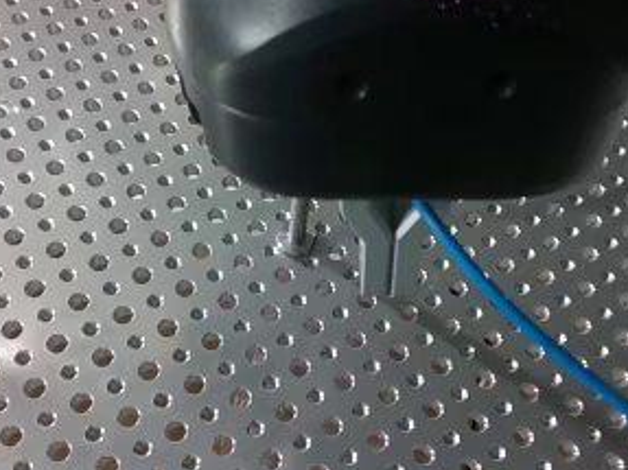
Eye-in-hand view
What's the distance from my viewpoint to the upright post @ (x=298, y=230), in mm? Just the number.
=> 302
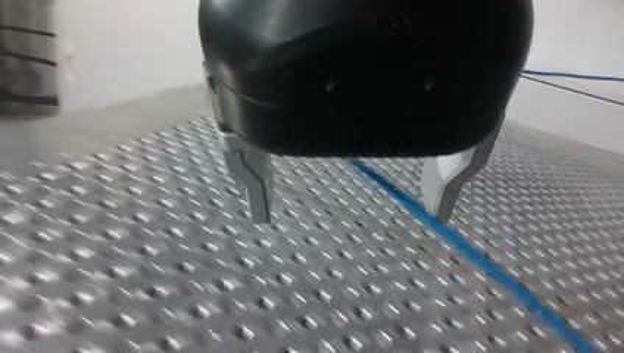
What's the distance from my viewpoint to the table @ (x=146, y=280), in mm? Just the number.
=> 189
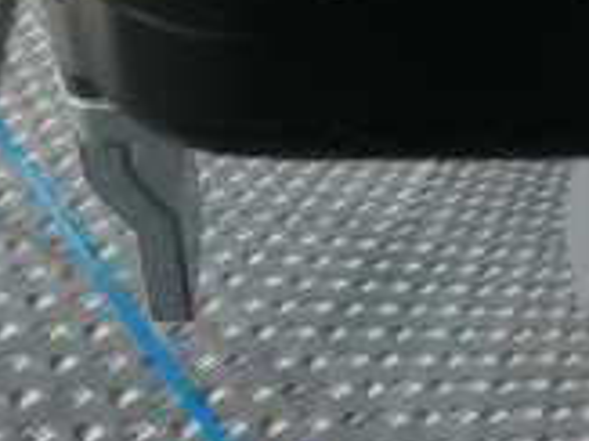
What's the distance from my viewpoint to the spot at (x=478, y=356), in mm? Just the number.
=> 393
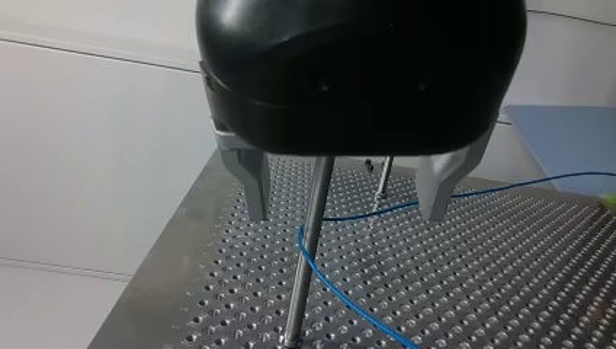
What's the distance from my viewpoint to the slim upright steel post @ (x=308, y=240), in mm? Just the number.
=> 289
